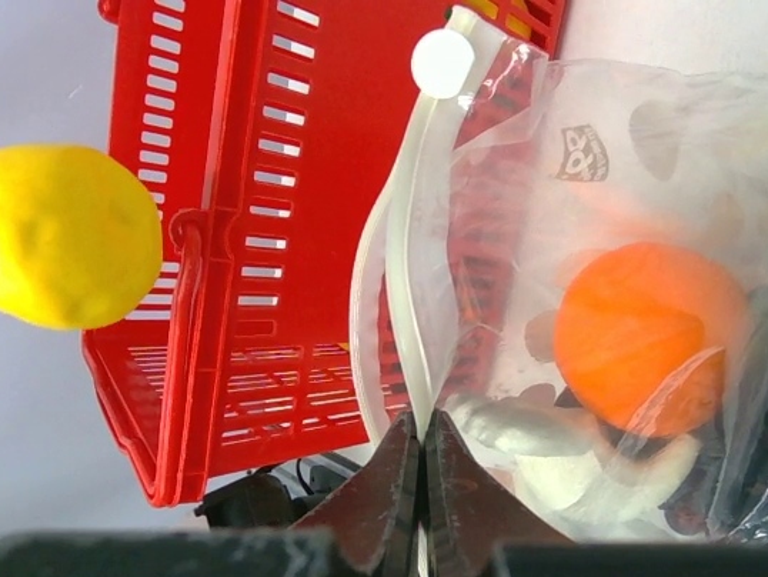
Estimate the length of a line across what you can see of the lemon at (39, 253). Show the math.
Real size ≈ 6.9 cm
Opposite edges: (5, 312), (101, 151)
Size in pixels = √((101 - 5)² + (312 - 151)²) = 187 px
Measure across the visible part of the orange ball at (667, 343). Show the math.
Real size ≈ 6.6 cm
Opposite edges: (563, 304), (726, 366)
Size in pixels = √((726 - 563)² + (366 - 304)²) = 174 px
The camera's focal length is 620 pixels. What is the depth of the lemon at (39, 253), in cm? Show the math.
Depth = focal length × real size / size in pixels = 620 × 6.9 / 187 = 22.9 cm
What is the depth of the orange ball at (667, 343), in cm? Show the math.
Depth = focal length × real size / size in pixels = 620 × 6.6 / 174 = 23.5 cm
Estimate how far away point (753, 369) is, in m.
0.237
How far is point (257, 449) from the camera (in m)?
0.342
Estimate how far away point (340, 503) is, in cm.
8.9
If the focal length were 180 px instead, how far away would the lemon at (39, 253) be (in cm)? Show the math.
Depth = focal length × real size / size in pixels = 180 × 6.9 / 187 = 6.6 cm
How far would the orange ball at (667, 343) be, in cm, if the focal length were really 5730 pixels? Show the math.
Depth = focal length × real size / size in pixels = 5730 × 6.6 / 174 = 217.3 cm
